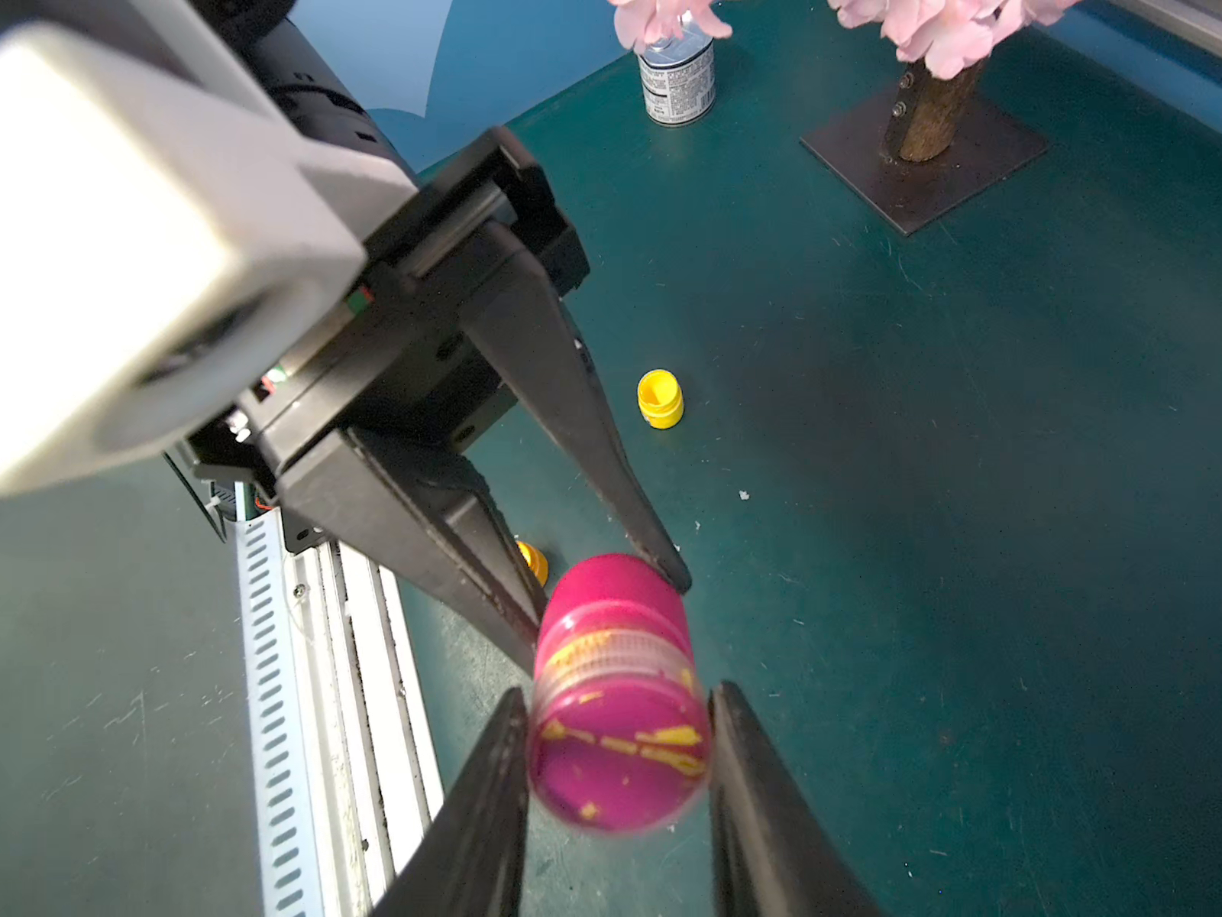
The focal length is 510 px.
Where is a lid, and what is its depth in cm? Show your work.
Position in the image: (622, 747)
Opposite edges: (531, 731), (709, 731)
Span in pixels = 709 - 531 = 178 px
Actual span ~ 2.9 cm
Distance = focal length * actual span / span in pixels = 510 * 2.9 / 178 = 8.3 cm
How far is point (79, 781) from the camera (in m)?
0.391
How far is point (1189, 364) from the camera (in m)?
0.341
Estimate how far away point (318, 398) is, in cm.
10.8
